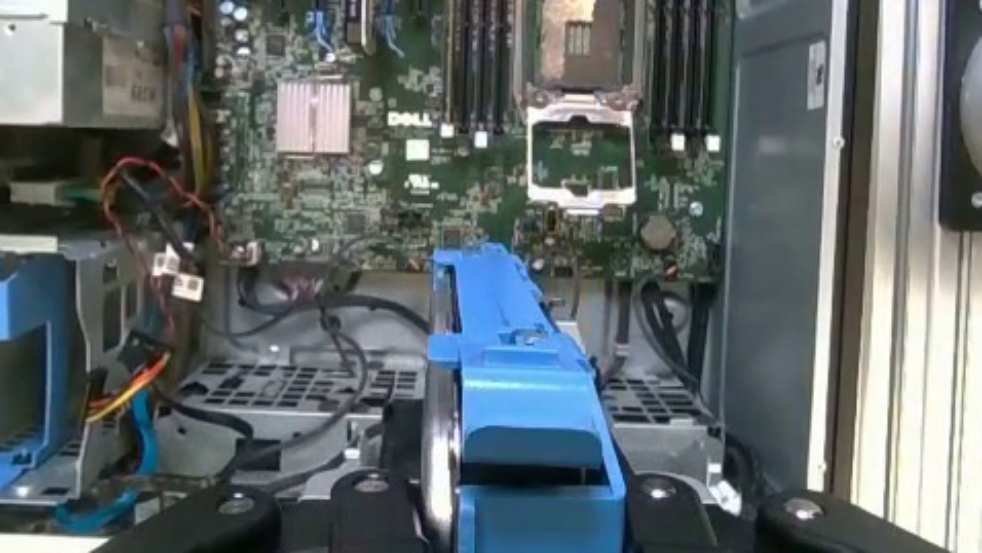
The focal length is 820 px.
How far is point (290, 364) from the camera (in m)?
0.511
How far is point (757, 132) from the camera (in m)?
0.450
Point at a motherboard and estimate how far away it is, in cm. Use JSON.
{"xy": [467, 7], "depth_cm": 48.5}
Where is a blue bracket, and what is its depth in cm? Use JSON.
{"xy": [541, 517], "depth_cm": 10.1}
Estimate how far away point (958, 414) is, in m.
0.520
